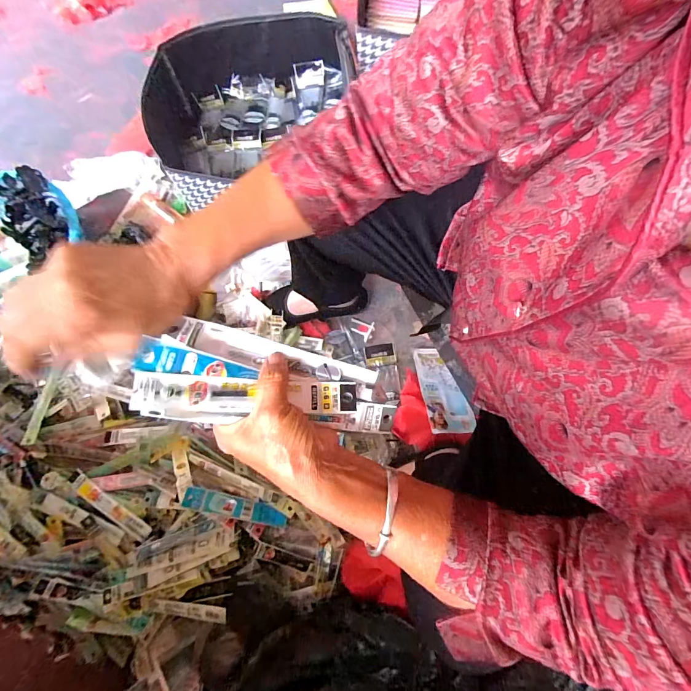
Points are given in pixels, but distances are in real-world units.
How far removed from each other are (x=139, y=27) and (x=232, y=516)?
122.3 centimetres

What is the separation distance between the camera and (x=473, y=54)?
7.30 inches

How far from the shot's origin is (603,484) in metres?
0.21

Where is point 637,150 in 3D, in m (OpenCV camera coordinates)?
(0.120, -0.081, 0.145)

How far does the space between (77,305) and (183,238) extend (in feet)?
0.27

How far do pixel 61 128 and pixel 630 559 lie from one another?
1.33 metres

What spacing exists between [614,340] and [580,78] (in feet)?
0.36

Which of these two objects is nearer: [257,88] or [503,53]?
[503,53]

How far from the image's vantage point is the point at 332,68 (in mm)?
766

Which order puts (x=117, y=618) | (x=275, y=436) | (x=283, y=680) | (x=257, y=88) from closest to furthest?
(x=275, y=436), (x=283, y=680), (x=117, y=618), (x=257, y=88)

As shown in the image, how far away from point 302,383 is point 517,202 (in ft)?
0.62

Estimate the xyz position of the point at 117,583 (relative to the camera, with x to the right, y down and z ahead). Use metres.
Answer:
(-0.399, 0.416, 0.617)

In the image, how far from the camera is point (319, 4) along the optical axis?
0.93m

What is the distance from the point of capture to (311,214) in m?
0.28

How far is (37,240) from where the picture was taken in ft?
2.23

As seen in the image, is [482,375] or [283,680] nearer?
[482,375]

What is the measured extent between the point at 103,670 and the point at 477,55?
3.285 ft

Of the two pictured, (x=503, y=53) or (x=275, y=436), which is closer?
(x=503, y=53)

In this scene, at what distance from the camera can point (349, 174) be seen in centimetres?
27.0

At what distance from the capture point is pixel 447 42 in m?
0.20

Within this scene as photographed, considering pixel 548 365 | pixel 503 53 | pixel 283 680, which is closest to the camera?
pixel 503 53

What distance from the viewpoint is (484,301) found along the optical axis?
0.25 metres

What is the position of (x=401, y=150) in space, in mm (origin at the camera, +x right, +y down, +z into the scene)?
(40, -139, 251)
